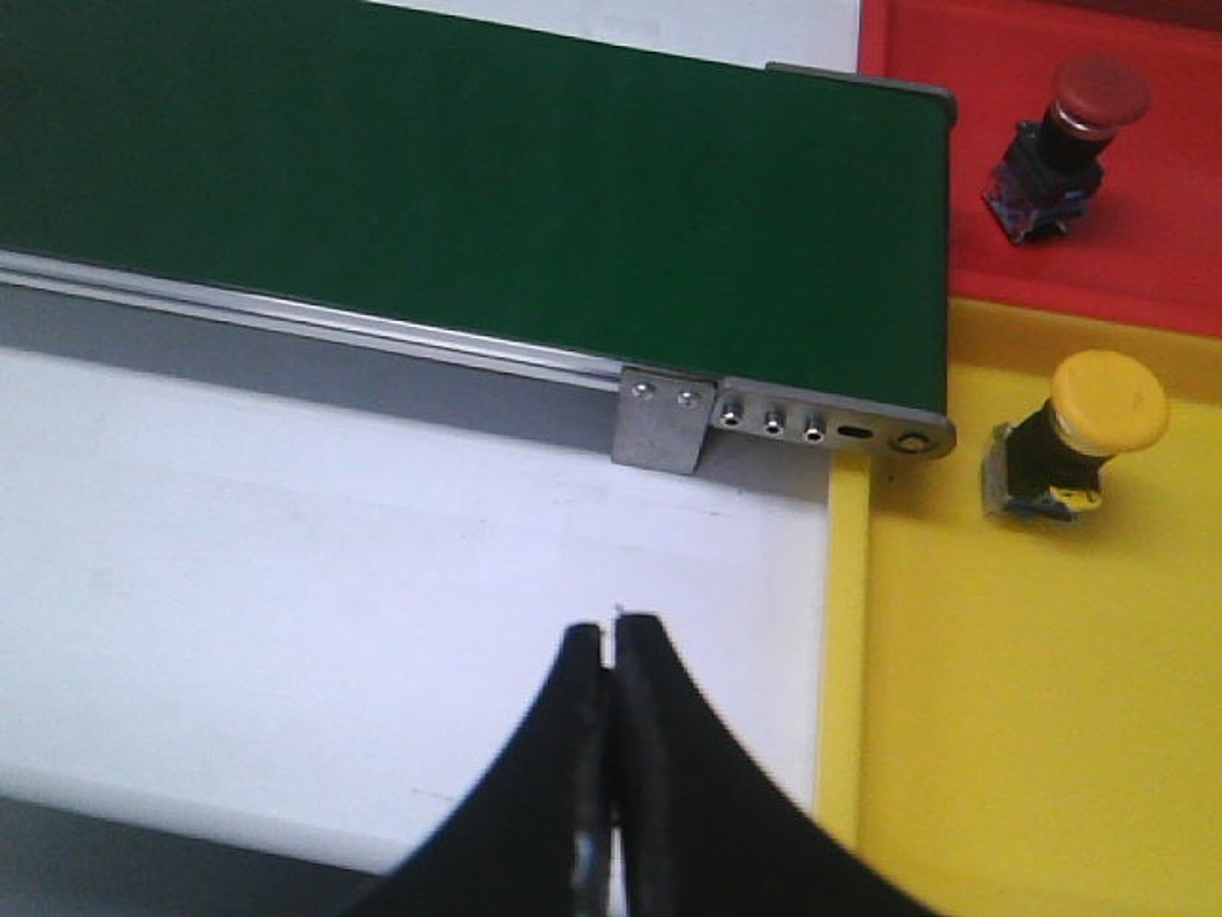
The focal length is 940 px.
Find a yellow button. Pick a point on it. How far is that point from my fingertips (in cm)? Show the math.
Where the fingertips would meet: at (629, 694), depth: about 11.7 cm
Yellow button: at (1110, 402), depth: about 31.3 cm
Ahead = object depth - fingertip depth = 31.3 - 11.7 = 19.6 cm
Right of the fingertips: about 16.4 cm
Down from the fingertips: about -4.3 cm
Distance = sqrt(ahead^2 + right^2 + down^2) = sqrt(19.6^2 + 16.4^2 + (-4.3)^2) = 25.9 cm
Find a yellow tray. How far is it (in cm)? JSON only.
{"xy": [1020, 744], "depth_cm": 33.1}
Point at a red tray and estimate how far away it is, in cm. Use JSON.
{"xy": [1138, 262], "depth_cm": 43.6}
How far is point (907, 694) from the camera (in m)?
0.338
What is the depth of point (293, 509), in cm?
35.9
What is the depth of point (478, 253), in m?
0.334
